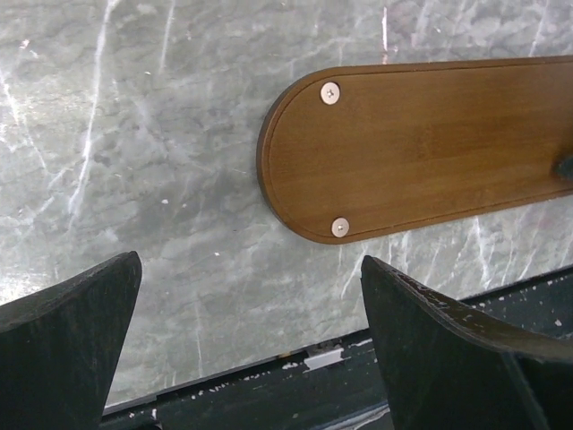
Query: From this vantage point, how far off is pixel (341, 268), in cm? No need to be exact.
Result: Approximately 27 centimeters
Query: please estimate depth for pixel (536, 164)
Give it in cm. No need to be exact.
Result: Approximately 29 centimeters
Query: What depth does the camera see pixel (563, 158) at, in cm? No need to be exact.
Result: Approximately 30 centimeters
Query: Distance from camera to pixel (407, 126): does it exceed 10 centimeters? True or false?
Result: True
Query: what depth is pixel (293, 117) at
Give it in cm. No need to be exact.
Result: Approximately 21 centimeters
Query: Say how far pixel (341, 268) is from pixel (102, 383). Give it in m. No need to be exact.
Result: Approximately 0.18 meters
